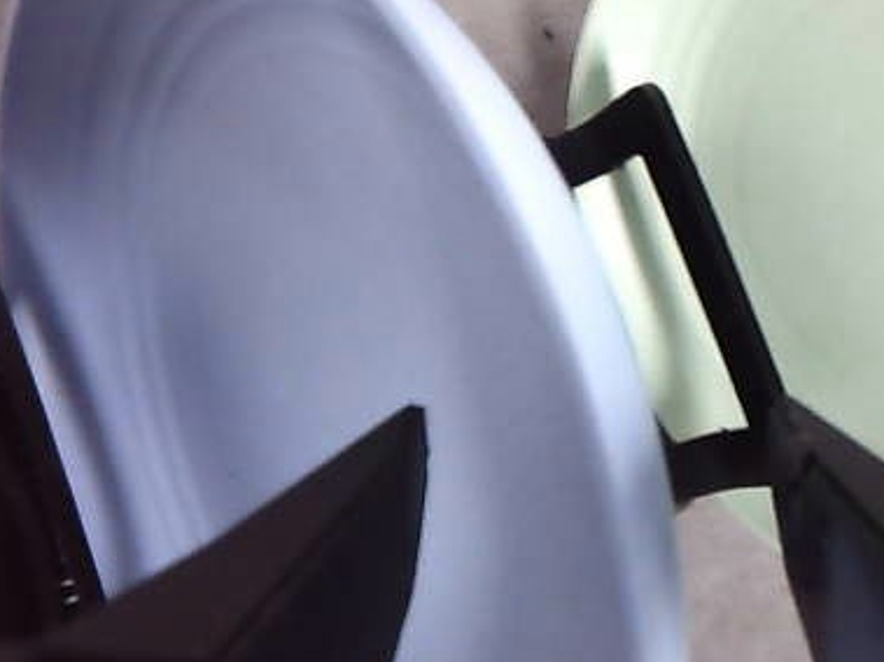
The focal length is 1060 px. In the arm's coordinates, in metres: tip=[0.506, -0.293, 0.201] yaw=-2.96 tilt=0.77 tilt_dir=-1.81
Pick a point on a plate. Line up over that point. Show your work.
Plate: at (285, 220)
Spot straight below the gripper: (600, 436)
Error right in the image: about -0.035 m
Error up in the image: about 0.048 m
Image right, in the arm's axes = (cos(yaw), sin(yaw)) = (cos(-2.96), sin(-2.96)) = (-0.984, -0.181)
Image up, in the arm's axes = (-sin(yaw), cos(yaw)) = (0.181, -0.984)
Move = error right * image right + error up * image up = -0.035 * (-0.984, -0.181) + 0.048 * (0.181, -0.984) = (0.043, -0.041) m
Goal = tip + move = (0.506, -0.293) + (0.043, -0.041) = (0.549, -0.334) m
Distance to move = sqrt(0.043^2 + (-0.041)^2) = 0.059 m
Lined up already (within 0.02 m)? 0.059 >= 0.02, so no
